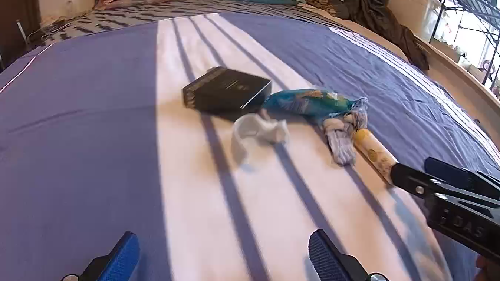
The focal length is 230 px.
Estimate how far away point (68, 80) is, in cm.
28.9
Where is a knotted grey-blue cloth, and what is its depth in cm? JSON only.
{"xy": [340, 139], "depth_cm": 18.8}
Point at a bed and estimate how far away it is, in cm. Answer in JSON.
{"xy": [58, 154], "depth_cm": 17.7}
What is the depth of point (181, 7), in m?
0.83
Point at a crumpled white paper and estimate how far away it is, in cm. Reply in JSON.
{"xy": [258, 134], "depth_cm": 19.7}
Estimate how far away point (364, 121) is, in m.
0.19
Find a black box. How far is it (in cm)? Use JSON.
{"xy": [227, 90], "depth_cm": 21.6}
